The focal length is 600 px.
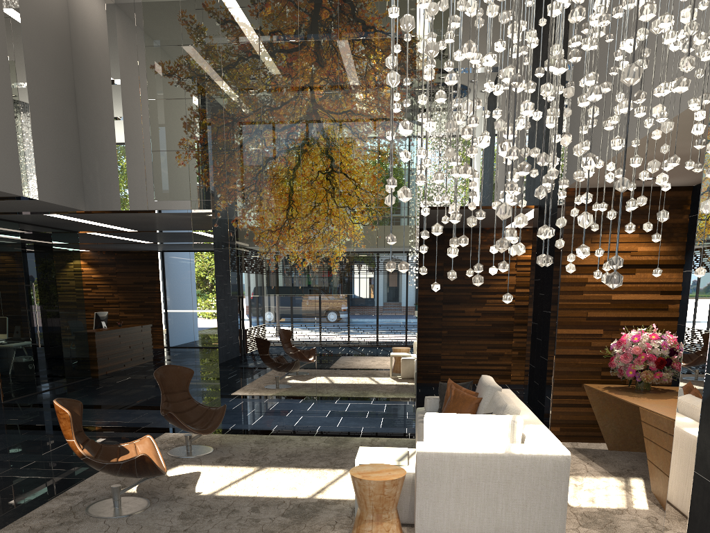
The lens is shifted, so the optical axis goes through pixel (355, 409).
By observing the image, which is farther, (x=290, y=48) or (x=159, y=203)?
(x=159, y=203)

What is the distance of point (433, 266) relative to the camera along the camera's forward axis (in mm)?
10814

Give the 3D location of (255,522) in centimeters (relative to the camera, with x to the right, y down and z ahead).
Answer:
(-76, 85, 456)

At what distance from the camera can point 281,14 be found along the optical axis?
6.71 m

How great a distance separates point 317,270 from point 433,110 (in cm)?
259

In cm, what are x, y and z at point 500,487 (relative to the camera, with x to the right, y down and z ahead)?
(99, 53, 407)

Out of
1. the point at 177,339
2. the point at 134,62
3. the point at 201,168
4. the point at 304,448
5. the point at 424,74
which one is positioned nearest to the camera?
the point at 424,74

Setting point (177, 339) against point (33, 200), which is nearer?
point (33, 200)

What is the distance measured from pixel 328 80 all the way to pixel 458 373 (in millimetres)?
5758

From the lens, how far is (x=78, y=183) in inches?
318

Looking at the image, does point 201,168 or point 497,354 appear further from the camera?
point 497,354

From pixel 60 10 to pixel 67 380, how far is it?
5.91 metres

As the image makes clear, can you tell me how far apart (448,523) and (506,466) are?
1.85 feet

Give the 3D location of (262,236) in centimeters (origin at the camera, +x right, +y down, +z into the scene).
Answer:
(-112, -210, 722)

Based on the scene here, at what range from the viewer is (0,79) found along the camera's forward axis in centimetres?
654

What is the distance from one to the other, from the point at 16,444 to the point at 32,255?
4.57 m

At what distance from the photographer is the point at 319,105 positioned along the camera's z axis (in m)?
6.87

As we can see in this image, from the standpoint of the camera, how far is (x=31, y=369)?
1000 cm

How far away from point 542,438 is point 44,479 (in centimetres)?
448

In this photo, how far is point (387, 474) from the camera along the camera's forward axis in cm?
406

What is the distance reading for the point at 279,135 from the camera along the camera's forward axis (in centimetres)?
697

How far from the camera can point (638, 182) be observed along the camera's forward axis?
6.02m

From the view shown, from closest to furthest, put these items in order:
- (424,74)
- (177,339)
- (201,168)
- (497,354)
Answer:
1. (424,74)
2. (201,168)
3. (497,354)
4. (177,339)
